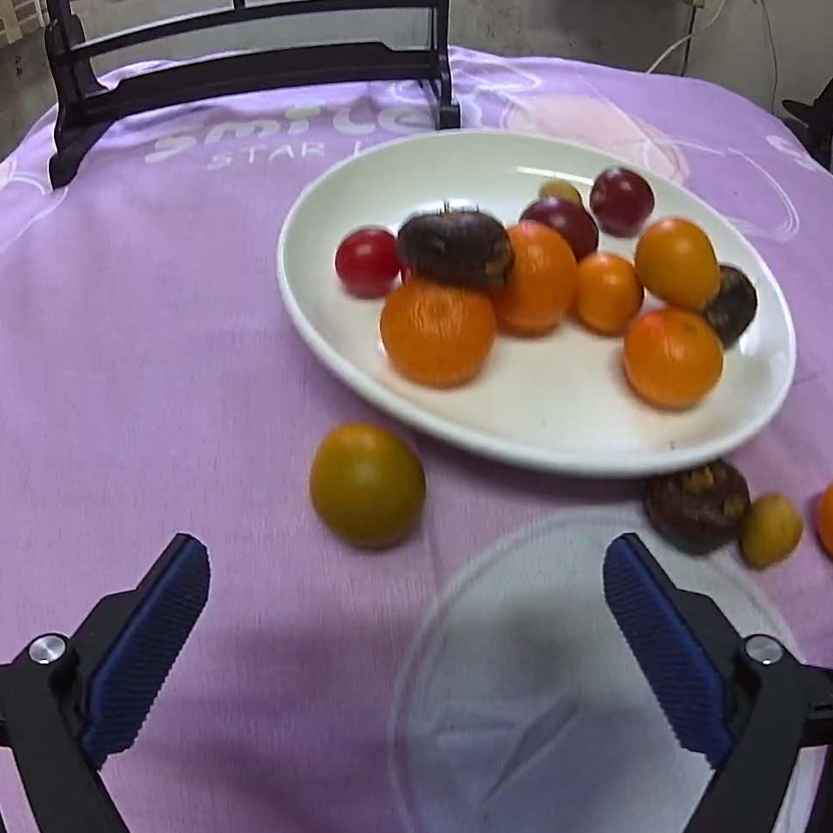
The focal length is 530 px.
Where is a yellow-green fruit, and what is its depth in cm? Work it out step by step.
Position in the image: (367, 486)
Edges: (348, 542), (386, 430)
Size in the image = sqrt((386 - 348)**2 + (542 - 430)**2) = 118 px
Physical size ~ 3.8 cm
Depth = focal length * physical size / size in the image = 530 * 3.8 / 118 = 17.1 cm
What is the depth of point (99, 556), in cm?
16.8
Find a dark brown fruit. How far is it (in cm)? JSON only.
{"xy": [728, 312], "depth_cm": 20.9}
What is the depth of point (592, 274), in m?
0.217
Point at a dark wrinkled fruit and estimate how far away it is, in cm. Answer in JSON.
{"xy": [700, 506], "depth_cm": 16.2}
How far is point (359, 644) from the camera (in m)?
0.156
